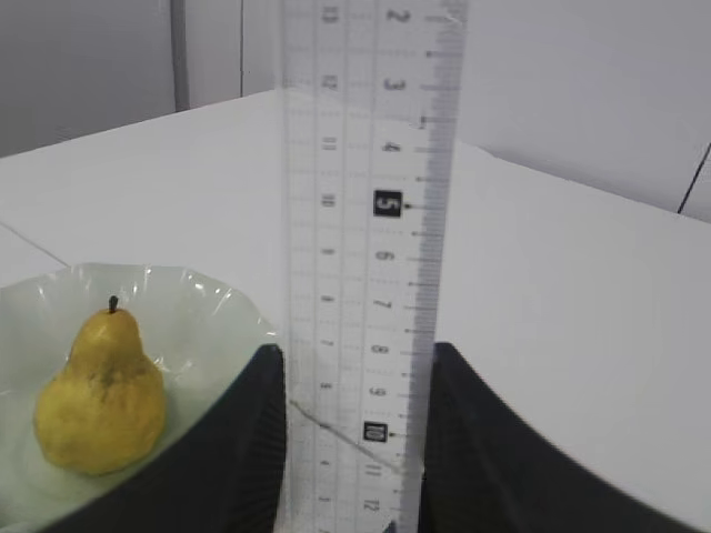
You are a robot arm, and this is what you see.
How far is it from the ruler at (372, 255) over to the spot at (226, 381) in cm?
Just about 29.6 centimeters.
Distance from camera to the ruler at (372, 255): does it exceed 7 centimeters? Reply YES or NO.
YES
Quick one: depth of the spot at (637, 399) in cm?
About 41.3 centimeters from the camera.
From the camera, how far is the spot at (504, 458) in cm?
The camera is 7.5 centimeters from the spot at (504, 458).
Which is the far one, the spot at (226, 381) or the spot at (66, 508)?
The spot at (226, 381) is farther.
Which is nearer to the camera, would you say: the spot at (184, 89) or the spot at (326, 274)?
Looks like the spot at (326, 274).
